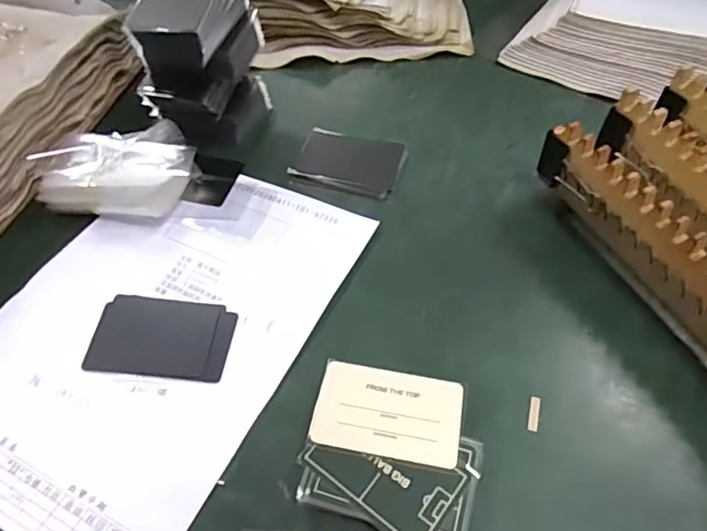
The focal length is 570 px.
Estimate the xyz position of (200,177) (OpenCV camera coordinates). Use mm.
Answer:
(-131, -76, 490)

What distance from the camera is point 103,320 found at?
1.330 ft

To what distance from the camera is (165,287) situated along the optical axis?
0.421m

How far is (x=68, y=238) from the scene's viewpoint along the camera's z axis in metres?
0.447

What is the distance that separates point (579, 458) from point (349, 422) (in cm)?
13.8

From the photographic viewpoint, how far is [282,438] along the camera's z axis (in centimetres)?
35.0

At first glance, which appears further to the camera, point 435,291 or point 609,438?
point 435,291

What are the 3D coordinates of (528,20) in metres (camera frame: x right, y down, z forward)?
(0.182, -0.255, 0.597)

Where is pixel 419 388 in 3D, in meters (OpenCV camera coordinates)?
(0.040, 0.076, 0.353)

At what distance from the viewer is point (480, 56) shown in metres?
0.572

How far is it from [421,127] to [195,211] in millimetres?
211

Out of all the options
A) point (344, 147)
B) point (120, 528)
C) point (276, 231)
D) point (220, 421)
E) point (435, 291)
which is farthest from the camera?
point (344, 147)

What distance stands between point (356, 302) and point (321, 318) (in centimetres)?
2.7

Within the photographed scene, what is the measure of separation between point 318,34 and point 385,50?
69 millimetres

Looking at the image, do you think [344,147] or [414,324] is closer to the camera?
[414,324]

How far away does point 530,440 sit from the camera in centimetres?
34.8

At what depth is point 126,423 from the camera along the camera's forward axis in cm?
36.1

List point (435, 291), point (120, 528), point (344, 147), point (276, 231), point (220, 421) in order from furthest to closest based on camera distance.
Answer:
point (344, 147)
point (276, 231)
point (435, 291)
point (220, 421)
point (120, 528)

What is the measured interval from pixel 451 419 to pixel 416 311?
85 millimetres

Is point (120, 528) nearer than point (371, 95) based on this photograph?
Yes

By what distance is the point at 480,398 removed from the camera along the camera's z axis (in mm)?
367

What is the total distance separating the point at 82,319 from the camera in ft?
1.326

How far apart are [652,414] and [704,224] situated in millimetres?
137
